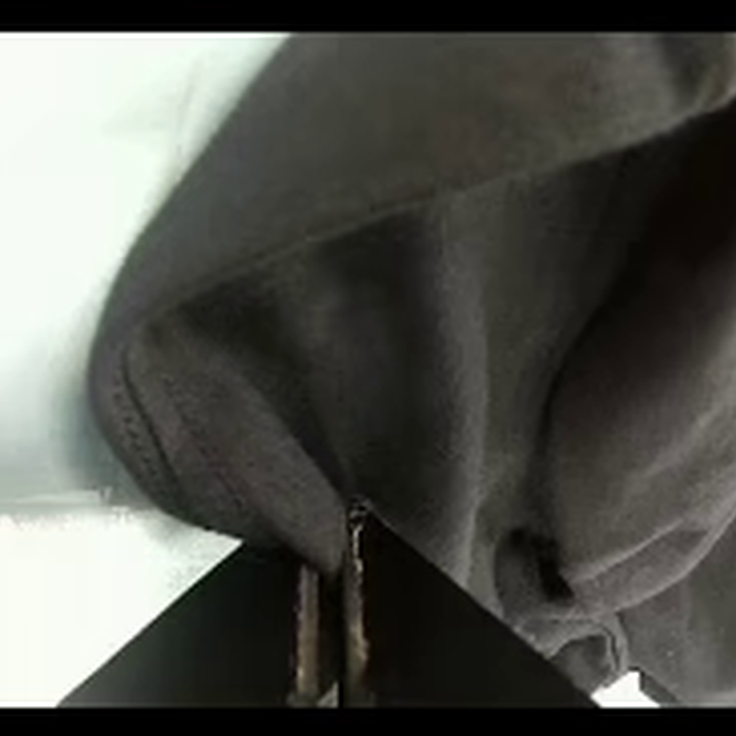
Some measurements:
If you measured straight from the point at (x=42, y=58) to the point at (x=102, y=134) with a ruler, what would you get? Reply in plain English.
1.1 centimeters or so.
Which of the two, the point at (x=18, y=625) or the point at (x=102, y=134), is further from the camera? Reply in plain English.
The point at (x=18, y=625) is deeper.
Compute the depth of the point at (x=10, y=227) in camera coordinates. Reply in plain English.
11.4 centimeters, roughly.
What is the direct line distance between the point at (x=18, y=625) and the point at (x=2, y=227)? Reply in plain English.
Just about 7.0 centimeters.
